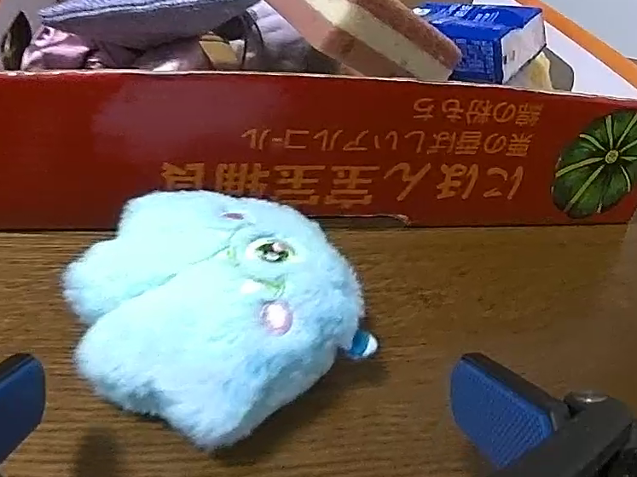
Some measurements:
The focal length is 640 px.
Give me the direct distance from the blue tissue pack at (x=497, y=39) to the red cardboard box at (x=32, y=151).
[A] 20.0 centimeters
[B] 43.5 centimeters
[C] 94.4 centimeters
A

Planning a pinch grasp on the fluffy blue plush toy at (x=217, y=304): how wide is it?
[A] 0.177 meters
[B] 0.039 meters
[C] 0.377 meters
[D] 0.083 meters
D

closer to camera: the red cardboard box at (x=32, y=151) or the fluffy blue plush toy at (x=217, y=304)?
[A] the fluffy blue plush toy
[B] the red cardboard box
A

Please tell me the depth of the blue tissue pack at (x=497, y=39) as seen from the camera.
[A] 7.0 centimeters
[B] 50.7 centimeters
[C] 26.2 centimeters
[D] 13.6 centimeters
C

